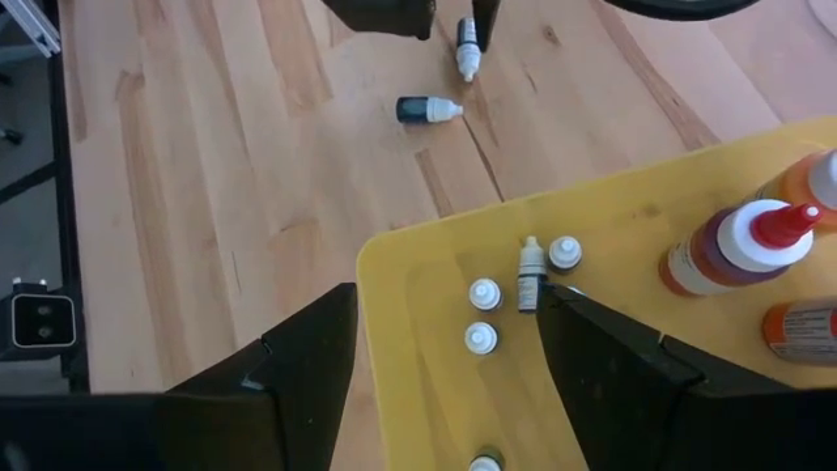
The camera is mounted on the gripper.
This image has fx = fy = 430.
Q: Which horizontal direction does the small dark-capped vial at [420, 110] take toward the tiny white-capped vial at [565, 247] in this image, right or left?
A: Right
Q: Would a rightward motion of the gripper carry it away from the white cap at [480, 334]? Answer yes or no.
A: No
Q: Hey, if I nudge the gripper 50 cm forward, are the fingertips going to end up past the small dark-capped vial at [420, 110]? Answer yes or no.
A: Yes
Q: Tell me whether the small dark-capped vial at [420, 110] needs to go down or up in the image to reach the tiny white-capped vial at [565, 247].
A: Down
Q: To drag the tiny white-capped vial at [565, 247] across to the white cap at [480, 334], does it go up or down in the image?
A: Down
